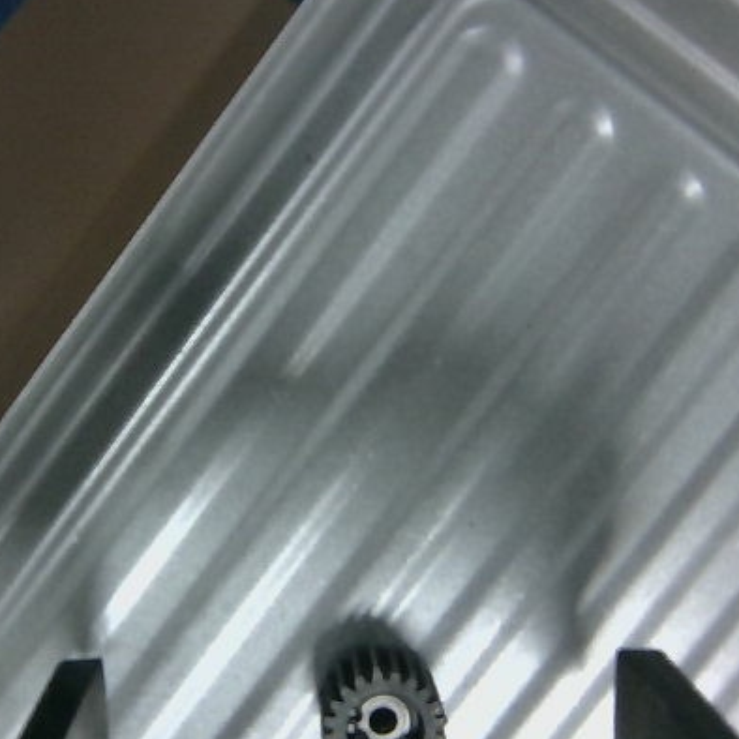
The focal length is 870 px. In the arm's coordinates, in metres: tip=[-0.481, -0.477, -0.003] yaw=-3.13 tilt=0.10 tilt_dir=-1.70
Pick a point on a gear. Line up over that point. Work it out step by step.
Gear: pixel (381, 702)
Going straight down, the gripper lands at: (355, 677)
Gap right in the picture ≈ 0.003 m
Gap up in the picture ≈ 0.000 m
Picture right, in the arm's axes = (cos(yaw), sin(yaw)) = (cos(-3.13), sin(-3.13)) = (-1.000, -0.012)
Picture up, in the arm's axes = (-sin(yaw), cos(yaw)) = (0.012, -1.000)
Move = gap right × picture right + gap up × picture up = 0.003 × (-1.000, -0.012) + 0.000 × (0.012, -1.000) = (-0.003, 0.000) m
Goal = tip + move = (-0.481, -0.477) + (-0.003, 0.000) = (-0.484, -0.477) m
Length of the move = √((-0.003)² + 0.000²) = 0.003 m
Already lined up (within 0.02 m)? 0.003 < 0.02, so yes
